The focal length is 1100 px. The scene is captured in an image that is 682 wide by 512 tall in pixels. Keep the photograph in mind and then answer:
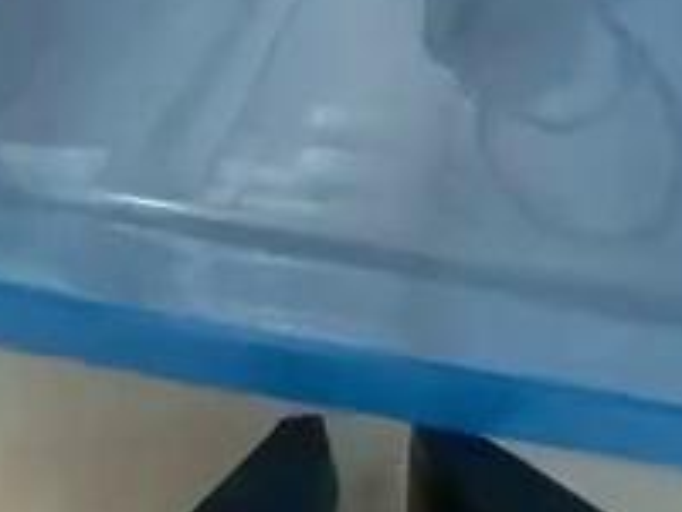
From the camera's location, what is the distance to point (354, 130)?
0.129 meters

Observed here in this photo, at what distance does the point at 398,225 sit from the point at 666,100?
0.140ft

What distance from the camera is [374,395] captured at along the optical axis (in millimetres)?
110

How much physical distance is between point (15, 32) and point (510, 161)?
6.0 centimetres

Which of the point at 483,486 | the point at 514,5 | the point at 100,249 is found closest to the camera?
the point at 483,486

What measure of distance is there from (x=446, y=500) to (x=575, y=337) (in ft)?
0.136

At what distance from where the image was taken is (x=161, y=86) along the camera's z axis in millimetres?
125

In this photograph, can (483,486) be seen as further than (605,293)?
No

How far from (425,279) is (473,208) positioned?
0.038 ft

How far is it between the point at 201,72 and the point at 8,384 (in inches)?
1.74

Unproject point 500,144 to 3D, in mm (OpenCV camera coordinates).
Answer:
(19, -13, 134)

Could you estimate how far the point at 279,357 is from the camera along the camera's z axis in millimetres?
106

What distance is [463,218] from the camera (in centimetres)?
12.7

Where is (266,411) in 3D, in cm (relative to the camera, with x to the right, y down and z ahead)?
(-0.8, 1.6, 10.9)

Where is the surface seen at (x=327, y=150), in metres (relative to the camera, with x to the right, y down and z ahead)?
(-0.002, -0.012, 0.127)

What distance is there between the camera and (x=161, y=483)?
103 millimetres

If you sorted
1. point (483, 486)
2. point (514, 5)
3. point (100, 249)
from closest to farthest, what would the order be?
point (483, 486) < point (100, 249) < point (514, 5)

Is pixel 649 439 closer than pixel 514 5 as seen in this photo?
Yes

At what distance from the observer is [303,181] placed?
4.90 inches

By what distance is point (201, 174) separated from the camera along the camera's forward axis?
12.1cm

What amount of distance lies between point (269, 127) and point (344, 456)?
4.0 centimetres

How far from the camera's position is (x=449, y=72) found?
0.449 feet
